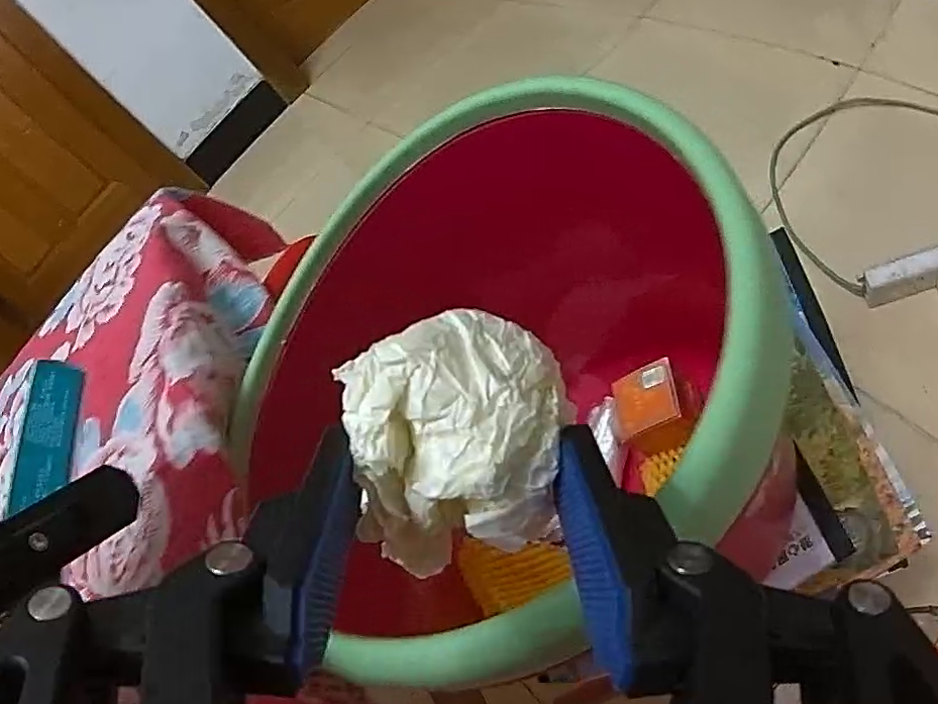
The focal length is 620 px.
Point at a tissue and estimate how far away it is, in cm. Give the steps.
Location: (451, 406)
Opposite edges: (439, 314), (472, 535)
Size in the image = √((472 − 439)² + (535 − 314)²) = 223 px
True size ≈ 4.7 cm
Distance from the camera = focal length × true size / size in the image = 620 × 4.7 / 223 = 13.1 cm
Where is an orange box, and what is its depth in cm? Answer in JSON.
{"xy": [653, 411], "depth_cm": 36.2}
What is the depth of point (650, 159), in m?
0.231
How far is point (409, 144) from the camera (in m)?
0.301
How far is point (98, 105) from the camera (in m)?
1.525
